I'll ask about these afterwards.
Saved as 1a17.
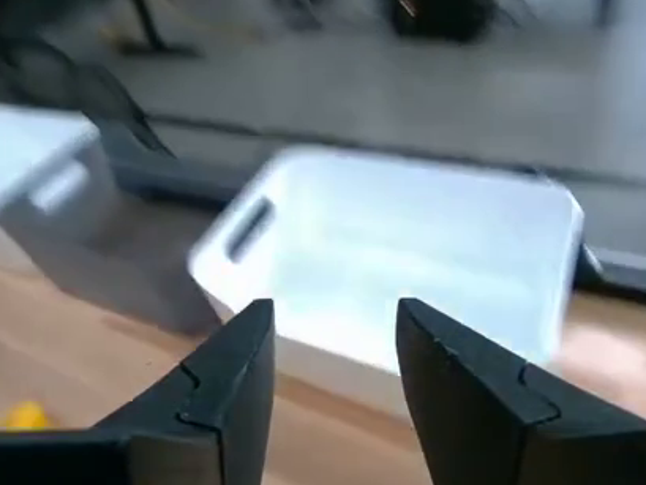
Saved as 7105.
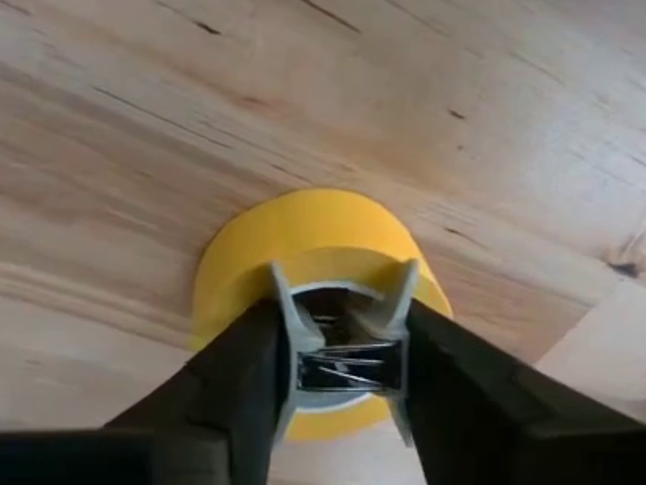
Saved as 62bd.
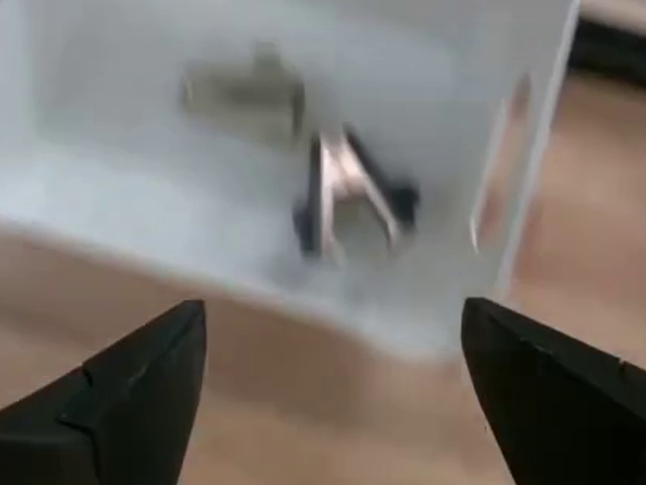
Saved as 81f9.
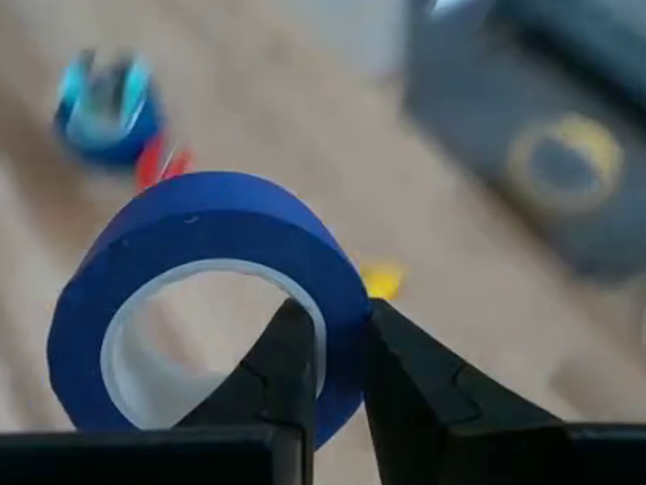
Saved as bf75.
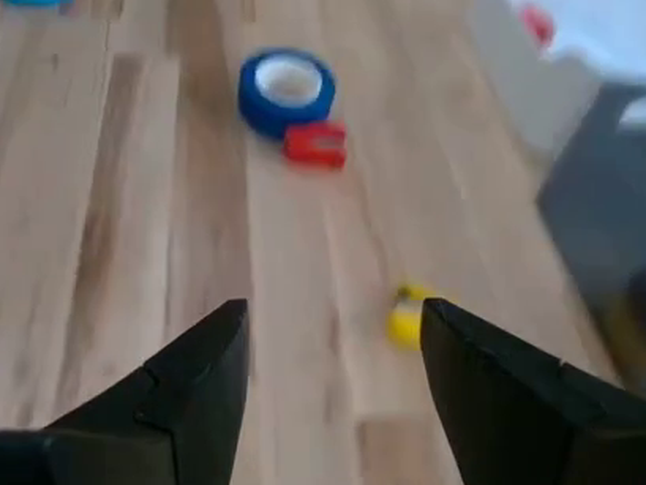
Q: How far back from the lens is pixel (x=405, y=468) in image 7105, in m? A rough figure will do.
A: 0.2m
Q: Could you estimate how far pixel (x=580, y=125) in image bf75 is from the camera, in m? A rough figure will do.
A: 0.3m
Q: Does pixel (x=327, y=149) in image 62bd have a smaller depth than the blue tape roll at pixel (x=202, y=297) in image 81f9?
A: Yes
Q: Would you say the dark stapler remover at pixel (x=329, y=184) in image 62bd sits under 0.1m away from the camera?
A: No
